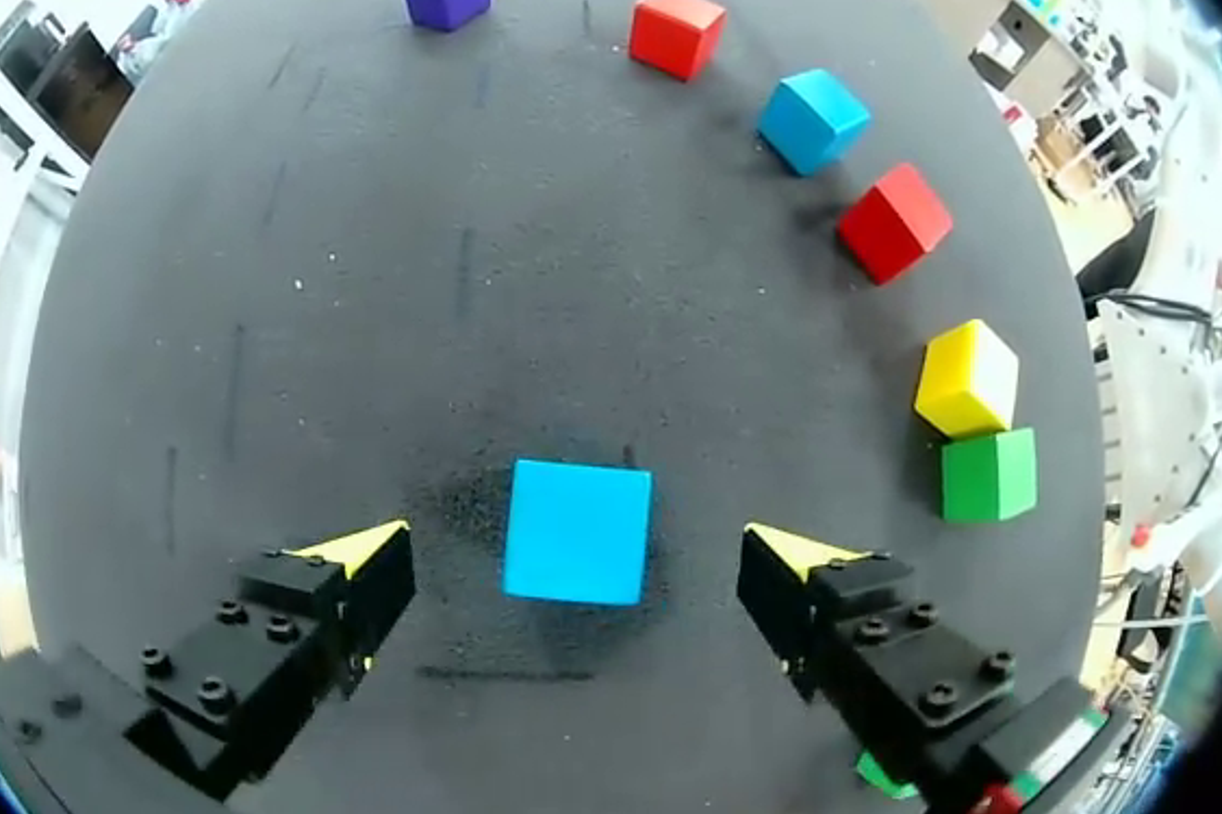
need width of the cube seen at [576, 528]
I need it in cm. Around 3.1 cm across.
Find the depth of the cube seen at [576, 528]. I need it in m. Somewhere near 0.094 m.
